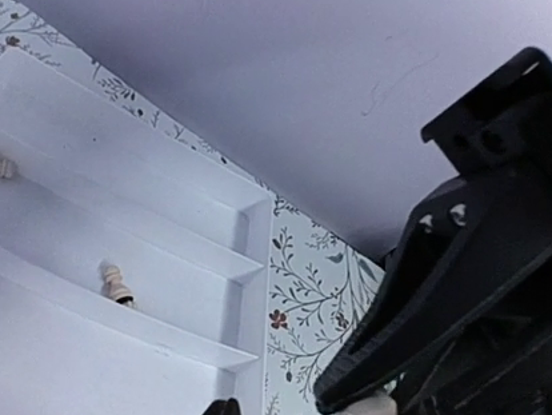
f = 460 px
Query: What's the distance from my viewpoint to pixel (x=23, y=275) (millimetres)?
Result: Seen from the camera, pixel (x=23, y=275) lies at a depth of 247 mm.
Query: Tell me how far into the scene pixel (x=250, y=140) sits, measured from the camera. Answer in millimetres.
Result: The estimated depth of pixel (x=250, y=140) from the camera is 510 mm.
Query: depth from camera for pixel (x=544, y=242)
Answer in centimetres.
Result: The camera sees pixel (x=544, y=242) at a depth of 9.3 cm.
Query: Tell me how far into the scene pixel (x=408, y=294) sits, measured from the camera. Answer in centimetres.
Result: The range from the camera to pixel (x=408, y=294) is 13.1 cm.
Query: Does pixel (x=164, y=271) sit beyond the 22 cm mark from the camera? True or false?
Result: true
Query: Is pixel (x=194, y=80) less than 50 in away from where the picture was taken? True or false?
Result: true
